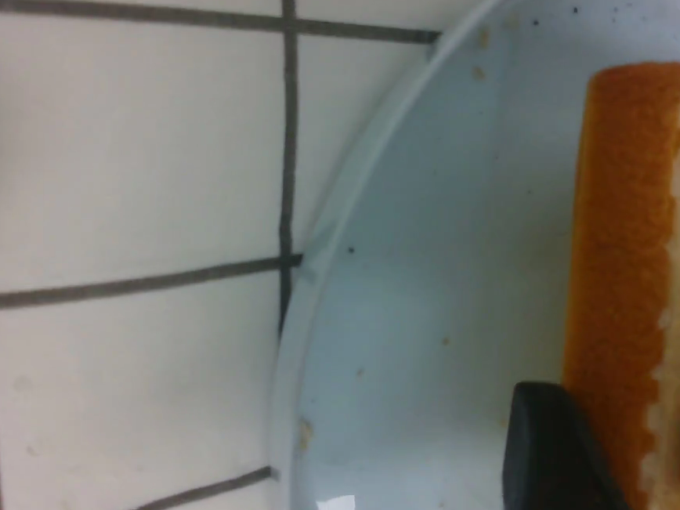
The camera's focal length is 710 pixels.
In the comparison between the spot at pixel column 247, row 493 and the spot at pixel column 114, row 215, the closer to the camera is the spot at pixel column 114, row 215.
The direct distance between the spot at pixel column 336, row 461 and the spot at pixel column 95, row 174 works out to 7.4 centimetres.
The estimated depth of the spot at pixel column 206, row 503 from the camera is 13.1 centimetres.
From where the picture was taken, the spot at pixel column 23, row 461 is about 11.1 centimetres away.
